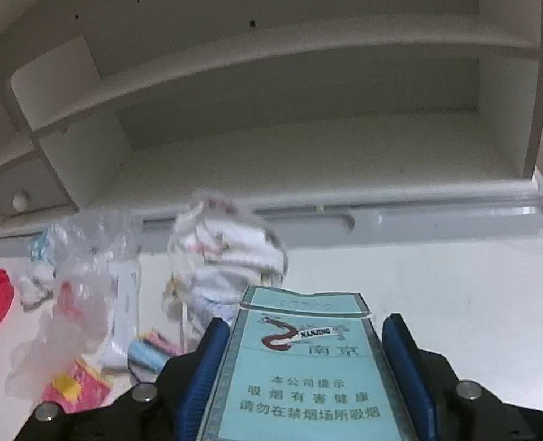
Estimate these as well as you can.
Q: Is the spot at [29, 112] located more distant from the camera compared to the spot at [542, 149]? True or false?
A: false
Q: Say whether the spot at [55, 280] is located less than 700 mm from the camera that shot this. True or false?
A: true
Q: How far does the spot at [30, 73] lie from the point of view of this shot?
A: 312 mm
